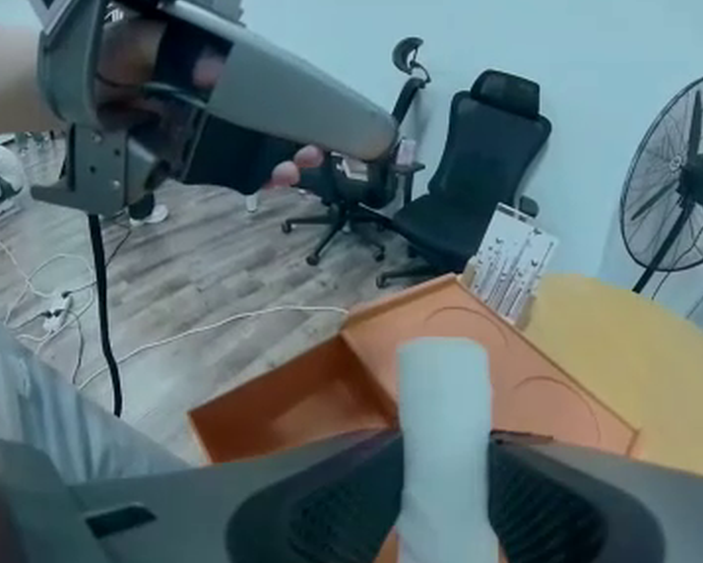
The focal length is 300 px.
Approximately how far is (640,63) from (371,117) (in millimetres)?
1664

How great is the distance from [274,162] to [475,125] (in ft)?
4.957

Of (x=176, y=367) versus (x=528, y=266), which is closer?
(x=528, y=266)

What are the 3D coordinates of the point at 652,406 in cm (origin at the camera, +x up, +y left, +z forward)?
(-17.5, -38.3, 24.0)

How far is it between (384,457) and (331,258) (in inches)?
69.08

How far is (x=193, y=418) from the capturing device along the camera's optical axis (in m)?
0.206

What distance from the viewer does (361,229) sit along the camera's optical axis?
6.833 ft

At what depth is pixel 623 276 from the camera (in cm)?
116.1

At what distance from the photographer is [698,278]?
76.2 cm

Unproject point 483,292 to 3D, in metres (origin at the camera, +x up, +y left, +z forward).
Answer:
(-0.015, -0.177, 0.373)

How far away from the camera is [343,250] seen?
1.905m

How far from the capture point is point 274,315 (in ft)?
4.746

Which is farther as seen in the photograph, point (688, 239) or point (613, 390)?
point (688, 239)

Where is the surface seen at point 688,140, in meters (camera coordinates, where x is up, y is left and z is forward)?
(0.532, -1.137, 0.543)

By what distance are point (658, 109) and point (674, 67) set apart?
222 millimetres

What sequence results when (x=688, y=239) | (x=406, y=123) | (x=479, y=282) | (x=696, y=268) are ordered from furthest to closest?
1. (x=406, y=123)
2. (x=696, y=268)
3. (x=688, y=239)
4. (x=479, y=282)

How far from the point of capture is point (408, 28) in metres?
1.410

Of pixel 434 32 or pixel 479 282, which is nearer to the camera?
pixel 479 282

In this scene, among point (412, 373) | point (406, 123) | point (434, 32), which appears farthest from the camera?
point (406, 123)

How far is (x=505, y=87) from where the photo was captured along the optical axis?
115.1 cm

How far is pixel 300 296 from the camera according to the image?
1.563 m

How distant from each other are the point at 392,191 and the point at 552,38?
3.815 ft

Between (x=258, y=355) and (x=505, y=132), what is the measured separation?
1.533 metres
